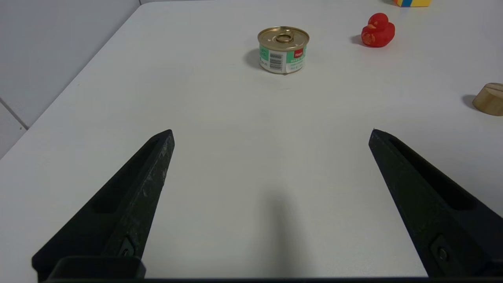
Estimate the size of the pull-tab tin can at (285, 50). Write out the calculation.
Real size ≈ 6.0 cm
Endpoints: (259, 50), (305, 50)
Size in the image = 305 - 259 = 46 px
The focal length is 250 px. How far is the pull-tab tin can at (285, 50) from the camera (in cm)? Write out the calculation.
Depth = focal length * real size / size in the image = 250 * 6.0 / 46 = 32.6 cm
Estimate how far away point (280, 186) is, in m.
0.219
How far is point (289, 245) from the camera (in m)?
0.184
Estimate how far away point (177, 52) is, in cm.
40.0
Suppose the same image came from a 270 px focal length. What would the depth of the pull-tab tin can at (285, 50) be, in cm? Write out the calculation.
Depth = focal length * real size / size in the image = 270 * 6.0 / 46 = 35.2 cm
